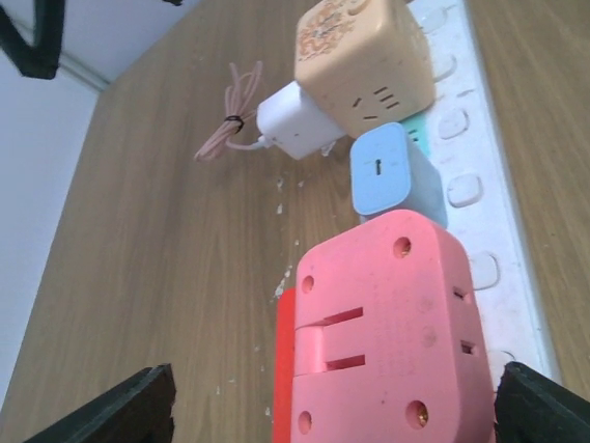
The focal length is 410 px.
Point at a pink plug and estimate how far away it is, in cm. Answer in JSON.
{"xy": [384, 345], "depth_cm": 9.9}
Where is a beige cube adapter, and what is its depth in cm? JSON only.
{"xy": [358, 54], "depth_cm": 19.3}
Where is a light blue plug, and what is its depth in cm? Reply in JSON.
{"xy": [389, 178], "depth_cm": 17.0}
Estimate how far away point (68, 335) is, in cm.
45.1
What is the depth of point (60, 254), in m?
0.56
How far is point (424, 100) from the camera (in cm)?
21.9
